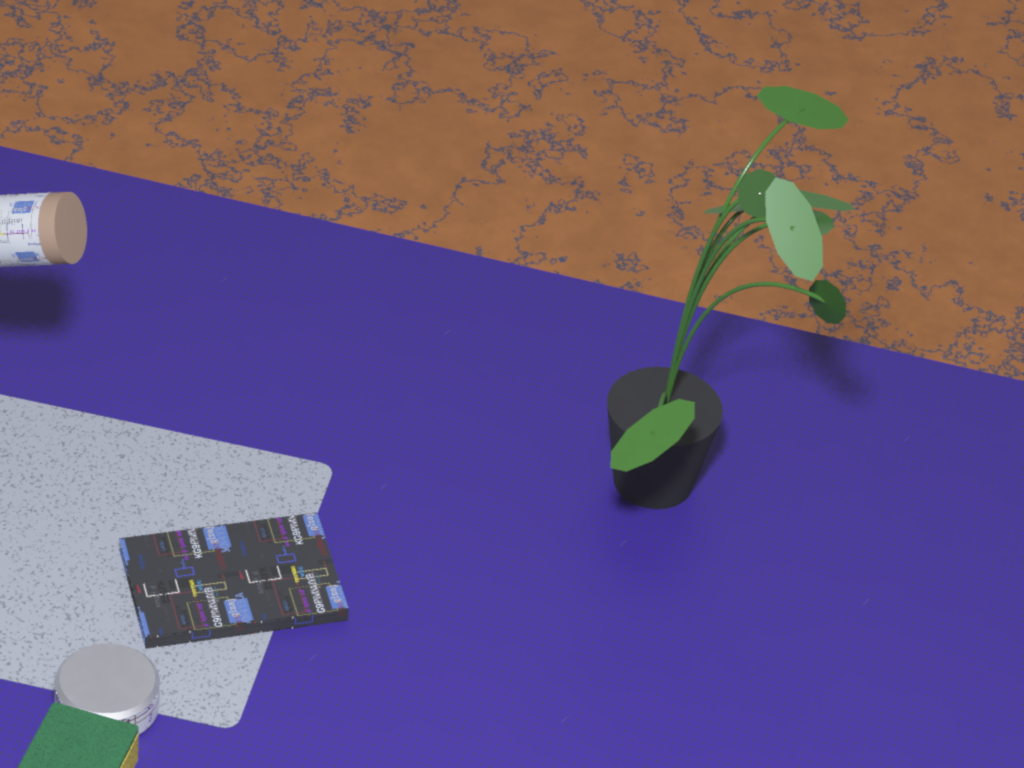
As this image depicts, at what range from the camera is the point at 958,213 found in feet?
15.518

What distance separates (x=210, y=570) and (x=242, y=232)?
46.5 centimetres

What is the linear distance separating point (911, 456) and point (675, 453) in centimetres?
26.3

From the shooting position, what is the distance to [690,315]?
9.624 ft

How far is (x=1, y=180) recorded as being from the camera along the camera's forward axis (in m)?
3.303

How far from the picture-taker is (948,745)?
112.80 inches

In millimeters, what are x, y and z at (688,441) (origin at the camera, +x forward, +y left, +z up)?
(2978, -153, -50)

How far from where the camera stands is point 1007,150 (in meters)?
4.844

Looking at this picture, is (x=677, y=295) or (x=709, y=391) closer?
(x=709, y=391)

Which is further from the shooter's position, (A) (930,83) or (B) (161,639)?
(A) (930,83)

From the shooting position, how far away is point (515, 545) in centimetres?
299.6

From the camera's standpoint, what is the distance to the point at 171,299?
3196 millimetres

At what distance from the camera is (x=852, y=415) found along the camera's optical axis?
10.360 ft

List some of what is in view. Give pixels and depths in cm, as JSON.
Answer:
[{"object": "can", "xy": [110, 683], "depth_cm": 278.9}]

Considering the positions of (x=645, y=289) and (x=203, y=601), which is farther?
(x=645, y=289)

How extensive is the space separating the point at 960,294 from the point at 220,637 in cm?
194.3

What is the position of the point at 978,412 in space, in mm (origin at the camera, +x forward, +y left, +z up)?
(3175, -430, -26)

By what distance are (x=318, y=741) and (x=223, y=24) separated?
7.414 ft
